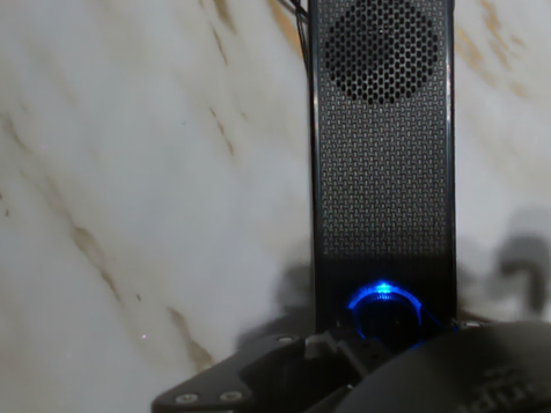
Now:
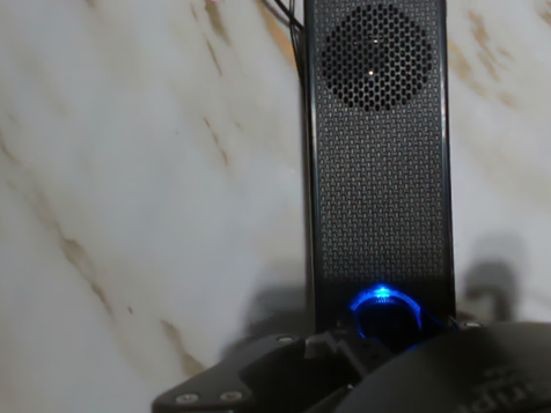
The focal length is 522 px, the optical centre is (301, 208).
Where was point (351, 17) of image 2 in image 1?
[355, 7]
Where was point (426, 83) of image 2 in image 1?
[431, 76]
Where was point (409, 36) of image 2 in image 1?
[414, 27]
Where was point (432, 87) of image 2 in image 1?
[437, 79]
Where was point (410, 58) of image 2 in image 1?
[415, 49]
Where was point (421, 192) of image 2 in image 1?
[425, 187]
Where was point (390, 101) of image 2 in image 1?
[394, 94]
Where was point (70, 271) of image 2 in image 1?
[80, 258]
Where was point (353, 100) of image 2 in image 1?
[357, 92]
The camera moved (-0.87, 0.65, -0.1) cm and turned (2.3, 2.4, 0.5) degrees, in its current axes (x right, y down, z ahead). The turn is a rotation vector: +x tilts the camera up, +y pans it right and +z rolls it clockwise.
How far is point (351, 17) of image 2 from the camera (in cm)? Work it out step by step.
In image 1: (355, 7)
Lens distortion: small
With the camera's turn undone = (355, 7) rotated by (-2.3, -2.4, -0.5) degrees = (331, 31)
Parallax in x = 331 - 351 = -20 px
Pixels from centre = 331 - 301 = 30 px
Depth = (focal length · move right - pixels from centre · move ahead) / parallax = (522 · (-0.87) - 30 · (-0.1)) / (-20) = (-454.14 - (-3)) / (-20) = -451.14 / (-20) = 22.6 cm
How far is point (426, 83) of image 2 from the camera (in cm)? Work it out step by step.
In image 1: (431, 76)
Lens distortion: small
With the camera's turn undone = (431, 76) rotated by (-2.3, -2.4, -0.5) degrees = (406, 98)
Parallax in x = 406 - 426 = -20 px
Pixels from centre = 406 - 301 = 105 px
Depth = (focal length · move right - pixels from centre · move ahead) / parallax = (522 · (-0.87) - 105 · (-0.1)) / (-20) = (-454.14 - (-10.5)) / (-20) = -443.64 / (-20) = 22.2 cm
